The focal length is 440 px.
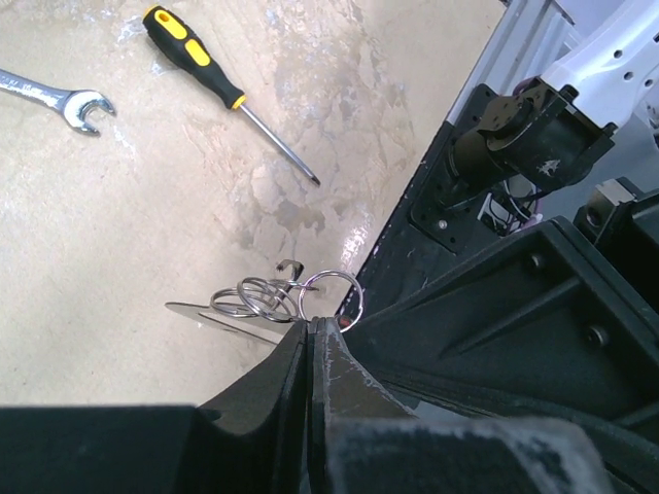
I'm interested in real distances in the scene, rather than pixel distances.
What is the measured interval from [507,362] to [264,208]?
0.29m

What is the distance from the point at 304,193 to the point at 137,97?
0.532ft

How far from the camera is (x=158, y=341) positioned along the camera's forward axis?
34.8 centimetres

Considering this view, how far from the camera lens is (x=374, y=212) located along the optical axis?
43.8cm

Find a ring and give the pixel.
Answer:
(331, 296)

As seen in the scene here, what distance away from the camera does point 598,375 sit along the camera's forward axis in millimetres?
125

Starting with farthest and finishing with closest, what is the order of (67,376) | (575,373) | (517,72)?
(517,72) → (67,376) → (575,373)

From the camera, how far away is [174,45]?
1.196ft

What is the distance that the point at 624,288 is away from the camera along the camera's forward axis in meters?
0.12

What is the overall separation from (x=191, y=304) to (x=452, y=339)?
0.27m

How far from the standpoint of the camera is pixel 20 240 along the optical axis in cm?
32.5

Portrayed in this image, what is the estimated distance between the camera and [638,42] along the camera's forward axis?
0.31 m

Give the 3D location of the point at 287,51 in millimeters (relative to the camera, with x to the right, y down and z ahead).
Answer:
(-40, -190, 431)

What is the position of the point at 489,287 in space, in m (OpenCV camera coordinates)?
(0.054, 0.014, 0.148)

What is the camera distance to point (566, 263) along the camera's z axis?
13.3 cm

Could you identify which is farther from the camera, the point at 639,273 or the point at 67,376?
the point at 67,376

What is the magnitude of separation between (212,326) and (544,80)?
0.33 m

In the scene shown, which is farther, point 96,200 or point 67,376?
point 96,200
